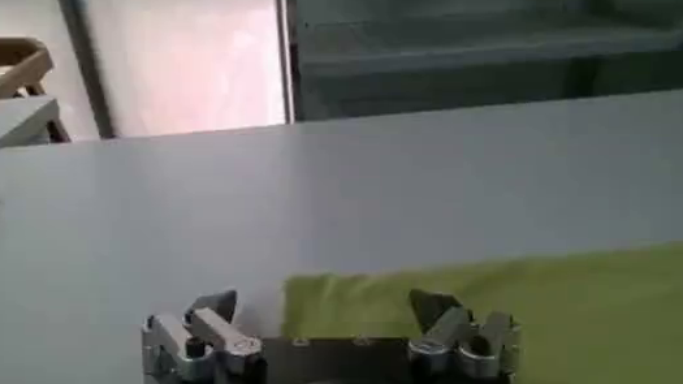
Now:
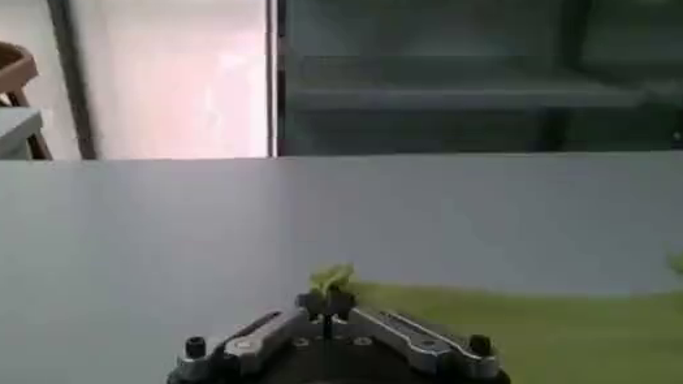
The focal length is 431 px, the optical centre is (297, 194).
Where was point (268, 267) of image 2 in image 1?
[290, 231]
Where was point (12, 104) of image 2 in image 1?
[30, 95]
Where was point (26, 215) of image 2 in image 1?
[46, 196]
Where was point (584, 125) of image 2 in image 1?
[616, 75]
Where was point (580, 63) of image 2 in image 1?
[613, 6]
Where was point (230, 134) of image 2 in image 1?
[247, 113]
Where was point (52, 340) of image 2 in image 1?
[77, 313]
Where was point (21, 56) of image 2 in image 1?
[35, 50]
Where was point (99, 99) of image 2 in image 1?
[115, 87]
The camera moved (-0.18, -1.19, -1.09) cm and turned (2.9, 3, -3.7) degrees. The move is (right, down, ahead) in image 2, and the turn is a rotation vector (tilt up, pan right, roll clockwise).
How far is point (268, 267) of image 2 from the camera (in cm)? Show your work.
Same point in image 1: (290, 231)
Lens distortion: small
Corrected for the turn = (290, 231) rotated by (-2.9, -3, 3.7) degrees = (264, 252)
Shift in y = 252 − 267 = -15 px
Pixels from centre = 252 − 194 = 58 px
Depth = (focal length × move down − pixels from centre × move ahead) ÷ shift = (431 × (-1.19) − 58 × (-1.09)) ÷ (-15) = (-512.89 − (-63.22)) ÷ (-15) = -449.67 ÷ (-15) = 30.0 cm
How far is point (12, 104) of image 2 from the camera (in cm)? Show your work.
Same point in image 1: (30, 95)
Lens distortion: small
Corrected for the turn = (30, 95) rotated by (-2.9, -3, 3.7) degrees = (8, 97)
Shift in y = 97 − 104 = -7 px, too small to triangulate
Depth by eye ≈ 120.3 cm
